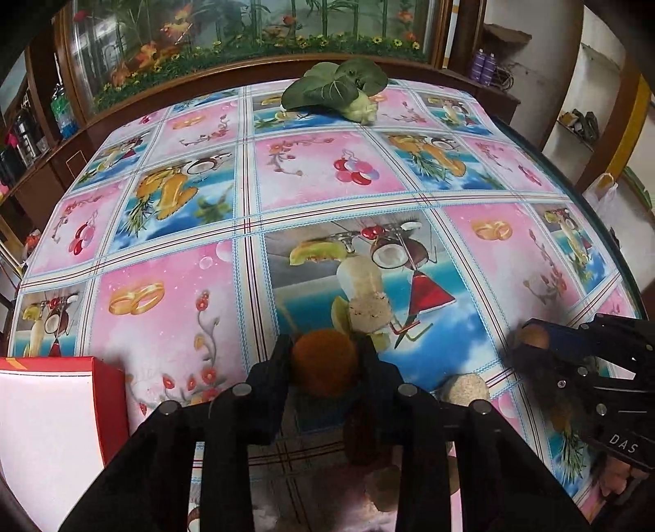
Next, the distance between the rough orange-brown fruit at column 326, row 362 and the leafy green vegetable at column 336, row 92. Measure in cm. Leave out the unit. 30.1
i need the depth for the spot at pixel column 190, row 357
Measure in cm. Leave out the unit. 12.2
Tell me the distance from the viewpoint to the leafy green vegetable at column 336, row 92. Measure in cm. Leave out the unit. 25.0
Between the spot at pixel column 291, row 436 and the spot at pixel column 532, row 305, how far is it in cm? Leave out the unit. 18.7
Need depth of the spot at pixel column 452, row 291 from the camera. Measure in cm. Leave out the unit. 14.9
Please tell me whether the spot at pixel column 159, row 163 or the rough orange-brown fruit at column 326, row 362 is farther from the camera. spot at pixel column 159, row 163
